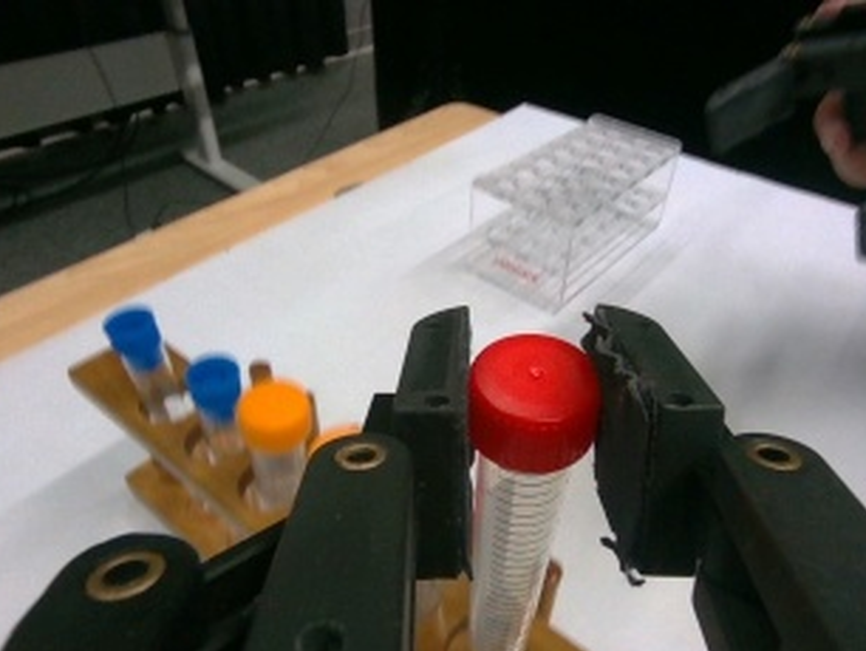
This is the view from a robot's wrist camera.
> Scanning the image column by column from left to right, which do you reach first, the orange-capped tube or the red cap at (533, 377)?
the orange-capped tube
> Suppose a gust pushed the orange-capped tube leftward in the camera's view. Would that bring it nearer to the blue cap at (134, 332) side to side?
yes
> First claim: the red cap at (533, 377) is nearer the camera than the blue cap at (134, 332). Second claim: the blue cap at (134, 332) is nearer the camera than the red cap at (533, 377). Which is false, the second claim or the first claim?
the second claim
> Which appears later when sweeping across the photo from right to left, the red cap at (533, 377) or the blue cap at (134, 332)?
the blue cap
